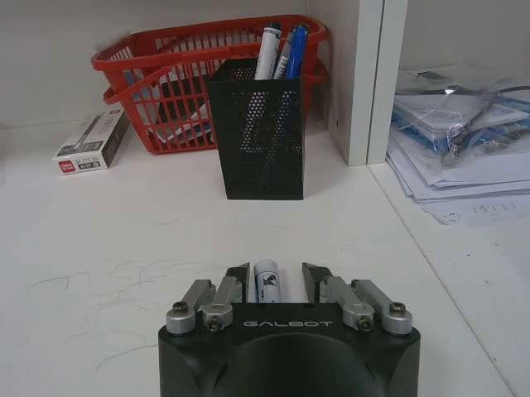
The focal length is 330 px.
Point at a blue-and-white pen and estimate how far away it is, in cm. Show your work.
Position in the image: (266, 279)
Endpoints: (255, 281), (278, 280)
Span in pixels = √((278 − 255)² + (281 − 280)²) = 23 px
Physical span ≈ 1.5 cm
Distance = focal length × physical span ÷ span in pixels = 330 × 1.5 ÷ 23 = 21.5 cm
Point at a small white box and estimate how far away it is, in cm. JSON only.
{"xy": [93, 141], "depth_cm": 39.1}
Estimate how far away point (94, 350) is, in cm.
19.6
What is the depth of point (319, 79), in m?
0.334
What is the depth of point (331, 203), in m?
0.287
